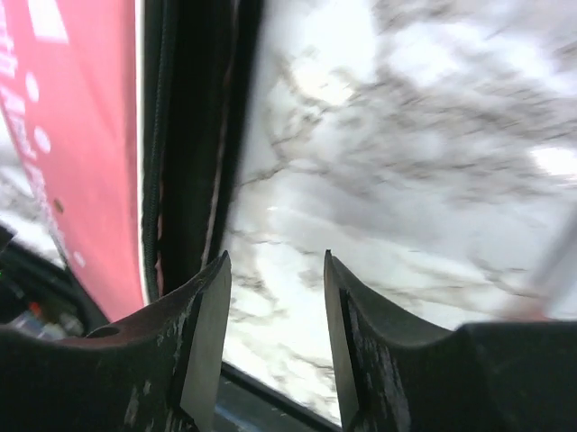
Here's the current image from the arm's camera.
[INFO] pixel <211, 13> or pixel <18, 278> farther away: Pixel <18, 278>.
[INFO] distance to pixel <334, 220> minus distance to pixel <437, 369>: 0.123 m.
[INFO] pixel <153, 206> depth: 0.148 m.
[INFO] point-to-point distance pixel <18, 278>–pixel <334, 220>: 0.378 m.
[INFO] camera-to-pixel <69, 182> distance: 0.170 m.
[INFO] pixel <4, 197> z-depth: 0.303 m.
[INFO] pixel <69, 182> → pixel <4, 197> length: 0.193 m.
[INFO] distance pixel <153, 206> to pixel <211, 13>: 0.077 m.
